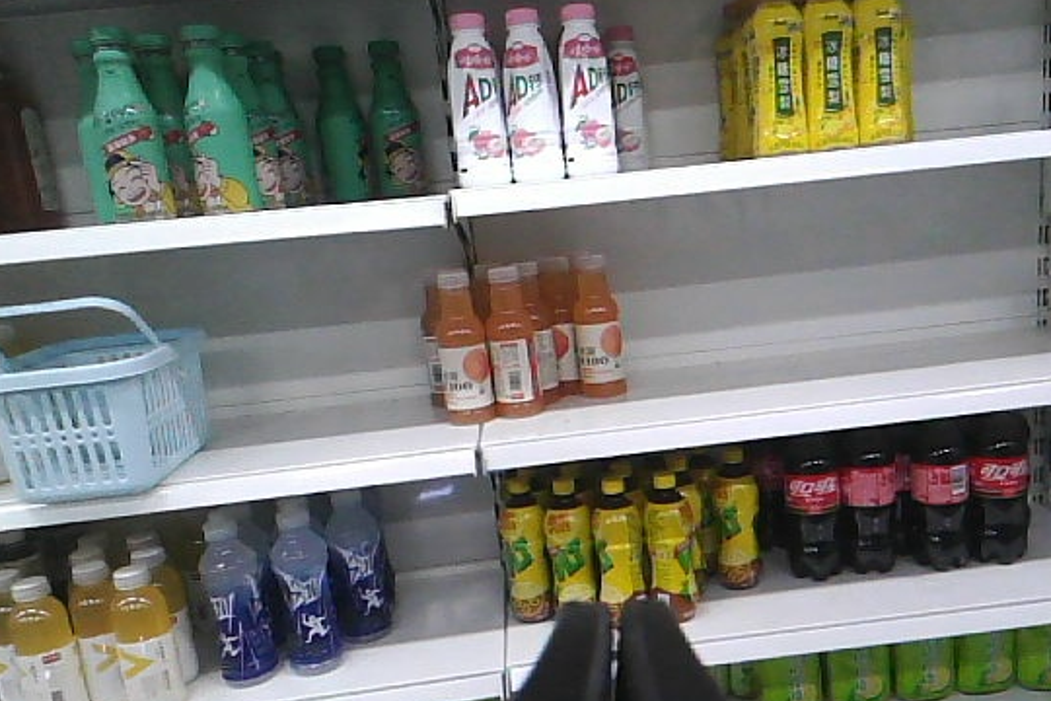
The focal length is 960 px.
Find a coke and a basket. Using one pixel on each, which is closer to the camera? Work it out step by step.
Coke: at (814, 479), depth ≈ 134.2 cm
Basket: at (100, 417), depth ≈ 94.8 cm
Depths: 94.8 < 134.2
Answer: basket
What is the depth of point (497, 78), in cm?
113.7
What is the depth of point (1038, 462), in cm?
156.0
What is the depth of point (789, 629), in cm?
125.5
